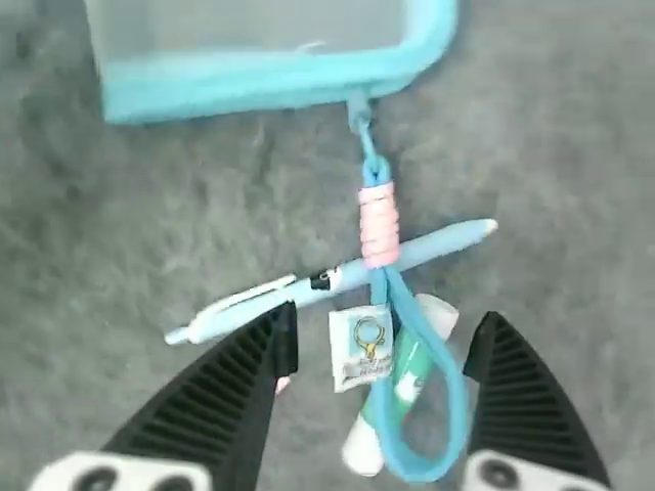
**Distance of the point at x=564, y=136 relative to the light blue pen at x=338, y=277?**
11.2 cm

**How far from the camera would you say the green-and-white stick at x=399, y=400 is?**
19.7 cm

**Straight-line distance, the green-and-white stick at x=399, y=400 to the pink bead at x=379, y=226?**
7.6 cm

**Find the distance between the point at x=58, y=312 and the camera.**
19.4 cm

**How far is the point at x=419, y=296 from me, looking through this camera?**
20.3 cm

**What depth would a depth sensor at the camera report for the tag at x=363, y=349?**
18.6 cm

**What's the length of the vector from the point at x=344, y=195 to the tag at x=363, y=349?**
6.4 cm

